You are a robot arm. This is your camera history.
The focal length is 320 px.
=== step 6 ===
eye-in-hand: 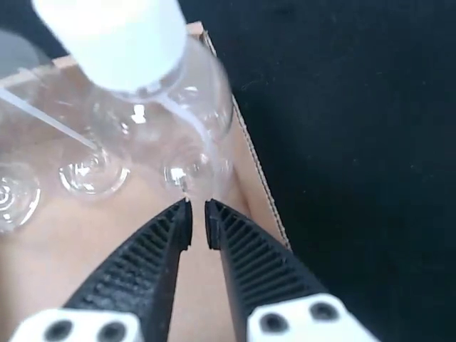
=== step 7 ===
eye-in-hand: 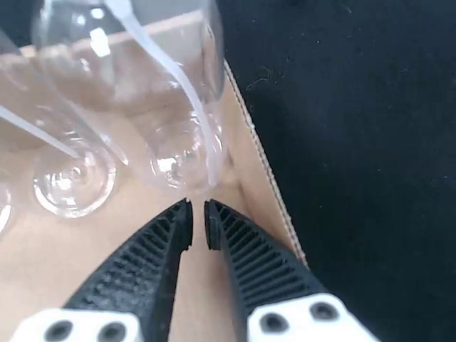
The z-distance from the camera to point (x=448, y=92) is 157 mm.
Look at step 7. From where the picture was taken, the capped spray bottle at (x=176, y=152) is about 157 mm away.
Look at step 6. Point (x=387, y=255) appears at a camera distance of 158 mm.
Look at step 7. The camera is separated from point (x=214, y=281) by 139 mm.
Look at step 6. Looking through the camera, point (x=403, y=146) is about 171 mm away.
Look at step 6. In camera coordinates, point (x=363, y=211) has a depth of 164 mm.
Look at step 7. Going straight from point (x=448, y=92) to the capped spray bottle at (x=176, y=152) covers 135 mm.
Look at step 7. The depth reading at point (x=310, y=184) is 147 mm.
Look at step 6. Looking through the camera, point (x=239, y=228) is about 114 mm away.
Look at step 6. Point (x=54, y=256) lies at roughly 167 mm from the camera.
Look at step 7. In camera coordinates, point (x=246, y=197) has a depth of 143 mm.
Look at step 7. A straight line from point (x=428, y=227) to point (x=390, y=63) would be 82 mm long.
